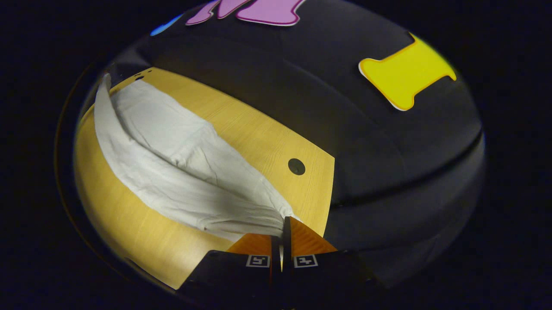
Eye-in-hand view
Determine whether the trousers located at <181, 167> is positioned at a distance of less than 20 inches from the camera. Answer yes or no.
yes

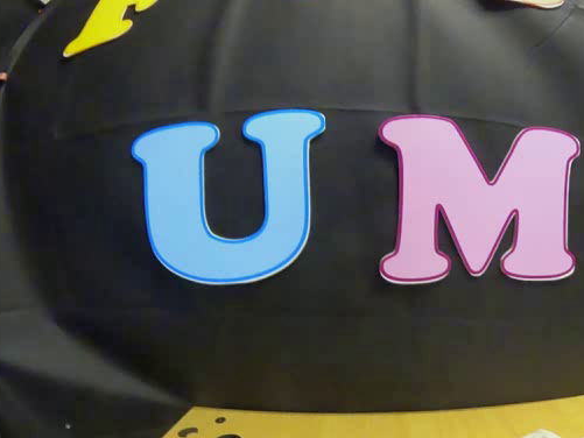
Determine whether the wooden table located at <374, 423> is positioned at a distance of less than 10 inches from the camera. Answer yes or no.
no

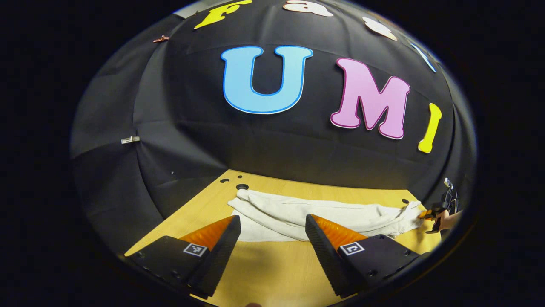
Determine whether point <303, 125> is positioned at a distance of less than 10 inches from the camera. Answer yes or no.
no

